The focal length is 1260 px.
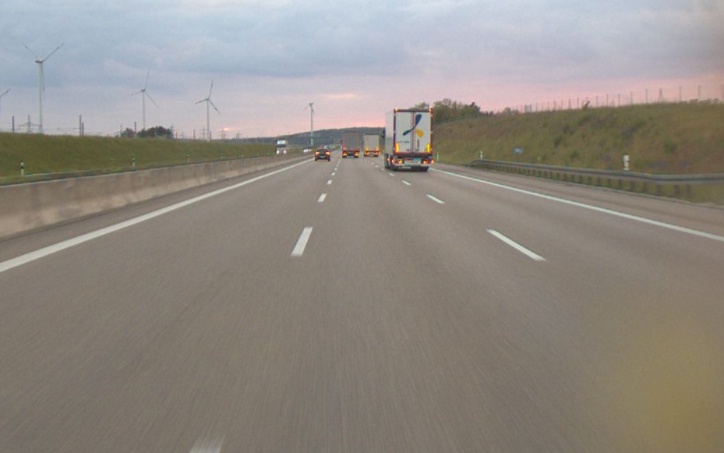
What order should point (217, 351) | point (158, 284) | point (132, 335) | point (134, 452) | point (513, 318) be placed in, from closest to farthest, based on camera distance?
point (134, 452) < point (217, 351) < point (132, 335) < point (513, 318) < point (158, 284)

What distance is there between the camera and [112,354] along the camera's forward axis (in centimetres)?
936

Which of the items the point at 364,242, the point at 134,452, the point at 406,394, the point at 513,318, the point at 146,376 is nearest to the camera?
the point at 134,452

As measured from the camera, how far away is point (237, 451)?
644 centimetres

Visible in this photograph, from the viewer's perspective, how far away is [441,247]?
19481 mm

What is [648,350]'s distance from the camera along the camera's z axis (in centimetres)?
974

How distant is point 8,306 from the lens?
40.0 ft

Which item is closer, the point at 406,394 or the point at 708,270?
the point at 406,394

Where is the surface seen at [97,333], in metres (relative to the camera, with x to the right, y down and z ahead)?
(-2.20, 0.84, 10.50)

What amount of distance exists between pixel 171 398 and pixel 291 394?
734 millimetres

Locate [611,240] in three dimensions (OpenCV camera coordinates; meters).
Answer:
(4.20, 0.23, 21.26)

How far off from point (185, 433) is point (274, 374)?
1.76 metres

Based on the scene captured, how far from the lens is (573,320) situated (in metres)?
11.4

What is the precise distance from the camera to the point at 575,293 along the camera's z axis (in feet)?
44.4

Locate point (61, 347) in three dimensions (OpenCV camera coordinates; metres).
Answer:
(-2.32, 0.88, 9.75)

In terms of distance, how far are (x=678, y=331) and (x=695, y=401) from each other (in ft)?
10.1

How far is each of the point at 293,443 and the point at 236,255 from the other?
11.7 m

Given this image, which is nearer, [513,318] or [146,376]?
[146,376]

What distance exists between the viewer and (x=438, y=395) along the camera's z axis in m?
7.85

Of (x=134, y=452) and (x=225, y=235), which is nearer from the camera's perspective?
(x=134, y=452)

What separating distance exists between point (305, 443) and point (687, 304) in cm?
695

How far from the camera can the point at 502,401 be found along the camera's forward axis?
7844mm

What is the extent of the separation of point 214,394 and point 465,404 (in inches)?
61.2
